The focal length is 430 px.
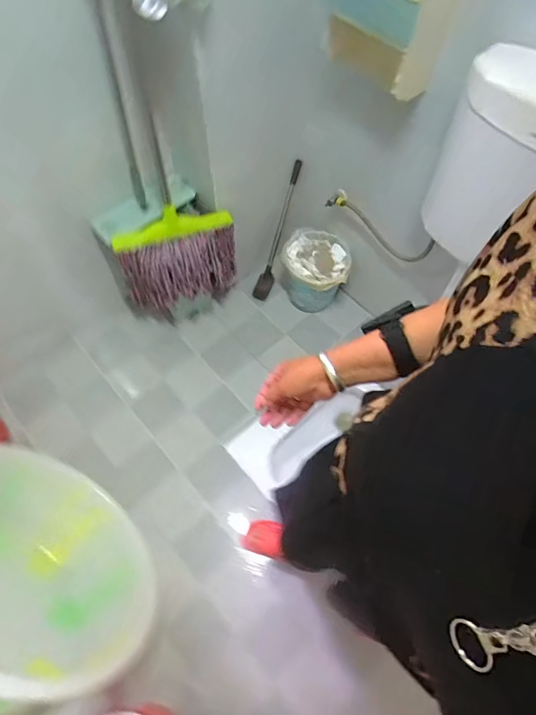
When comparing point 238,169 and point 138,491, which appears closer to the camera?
point 138,491

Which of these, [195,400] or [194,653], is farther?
[195,400]

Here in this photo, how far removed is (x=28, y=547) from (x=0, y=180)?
1.069 m

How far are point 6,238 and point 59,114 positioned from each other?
433mm

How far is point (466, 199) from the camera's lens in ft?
3.168

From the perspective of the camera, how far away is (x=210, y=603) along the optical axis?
1256mm

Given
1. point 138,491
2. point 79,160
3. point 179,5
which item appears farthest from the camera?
point 138,491

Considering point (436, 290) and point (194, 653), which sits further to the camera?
point (436, 290)

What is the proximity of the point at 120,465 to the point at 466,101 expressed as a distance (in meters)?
1.385

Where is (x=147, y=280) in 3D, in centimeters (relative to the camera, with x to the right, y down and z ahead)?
(-39.3, -25.2, 138.5)

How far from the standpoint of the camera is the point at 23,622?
3.628 ft

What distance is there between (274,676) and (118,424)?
2.986 feet

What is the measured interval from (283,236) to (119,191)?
72.4cm

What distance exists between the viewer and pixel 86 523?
4.207ft

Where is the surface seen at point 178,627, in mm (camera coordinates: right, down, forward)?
(-255, 765, 1217)

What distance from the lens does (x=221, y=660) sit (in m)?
1.180

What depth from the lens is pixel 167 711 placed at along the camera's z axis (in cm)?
109.2

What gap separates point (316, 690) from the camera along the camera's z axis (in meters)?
1.138

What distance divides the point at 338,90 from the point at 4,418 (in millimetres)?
1459

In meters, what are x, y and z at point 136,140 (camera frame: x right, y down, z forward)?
(-0.388, -0.640, 1.249)

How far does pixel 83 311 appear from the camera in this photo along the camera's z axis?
5.140 ft

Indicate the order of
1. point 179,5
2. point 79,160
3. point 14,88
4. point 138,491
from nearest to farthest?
point 179,5, point 14,88, point 79,160, point 138,491

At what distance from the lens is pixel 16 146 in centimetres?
122.6
